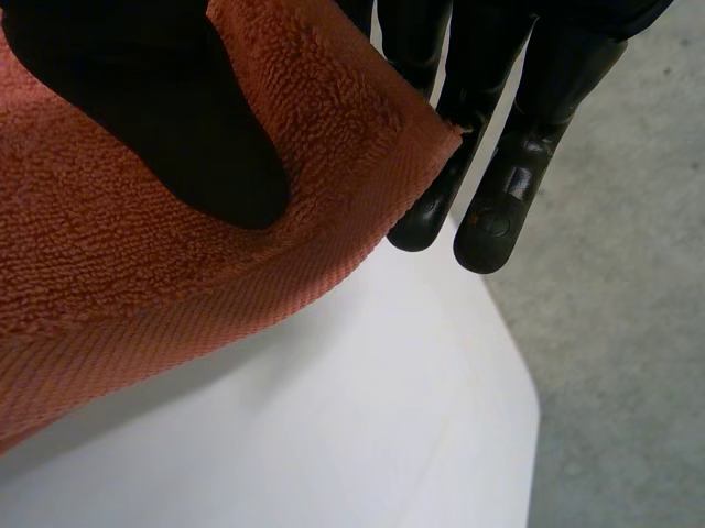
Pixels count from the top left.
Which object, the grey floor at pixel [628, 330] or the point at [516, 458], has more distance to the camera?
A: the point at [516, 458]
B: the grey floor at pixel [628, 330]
B
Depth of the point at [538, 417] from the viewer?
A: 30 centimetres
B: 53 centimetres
B
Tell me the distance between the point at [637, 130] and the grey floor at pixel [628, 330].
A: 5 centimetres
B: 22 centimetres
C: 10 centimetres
B
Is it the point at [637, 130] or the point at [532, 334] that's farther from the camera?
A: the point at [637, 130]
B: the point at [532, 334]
B
